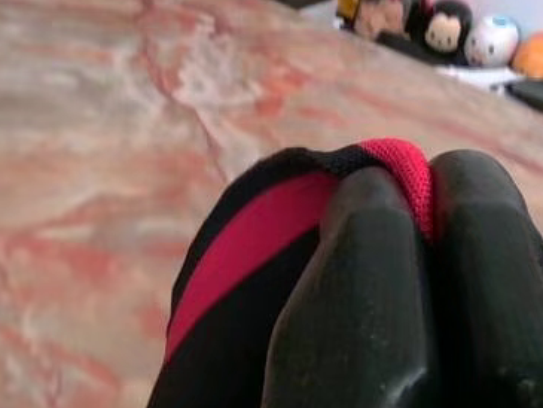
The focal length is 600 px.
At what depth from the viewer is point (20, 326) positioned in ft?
0.944

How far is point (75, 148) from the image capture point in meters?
0.420

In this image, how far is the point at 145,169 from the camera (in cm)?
41.3

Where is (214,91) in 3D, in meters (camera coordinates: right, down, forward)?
(-0.047, -0.097, 0.532)

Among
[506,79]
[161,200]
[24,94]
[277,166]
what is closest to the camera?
[277,166]

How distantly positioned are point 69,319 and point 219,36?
16.53 inches

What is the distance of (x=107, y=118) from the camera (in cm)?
45.9

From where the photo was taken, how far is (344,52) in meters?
0.682

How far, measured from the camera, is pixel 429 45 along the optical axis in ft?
3.994

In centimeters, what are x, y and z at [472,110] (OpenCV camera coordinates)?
(21.0, -9.8, 61.6)

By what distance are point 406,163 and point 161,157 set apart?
350 millimetres

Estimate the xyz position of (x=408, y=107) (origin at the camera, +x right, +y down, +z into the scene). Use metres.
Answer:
(0.135, -0.095, 0.587)

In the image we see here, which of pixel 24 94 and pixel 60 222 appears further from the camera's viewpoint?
pixel 24 94

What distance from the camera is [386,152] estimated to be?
0.320 ft

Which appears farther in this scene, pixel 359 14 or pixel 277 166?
pixel 359 14

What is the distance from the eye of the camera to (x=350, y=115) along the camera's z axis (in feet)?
1.790

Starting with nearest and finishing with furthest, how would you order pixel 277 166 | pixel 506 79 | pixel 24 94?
pixel 277 166
pixel 24 94
pixel 506 79

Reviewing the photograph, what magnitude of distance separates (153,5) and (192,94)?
0.221m

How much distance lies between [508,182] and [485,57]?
120.0 cm

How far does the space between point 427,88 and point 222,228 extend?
564 mm

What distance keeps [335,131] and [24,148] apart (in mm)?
236

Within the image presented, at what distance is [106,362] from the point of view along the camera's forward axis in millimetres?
279

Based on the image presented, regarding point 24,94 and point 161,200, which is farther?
point 24,94
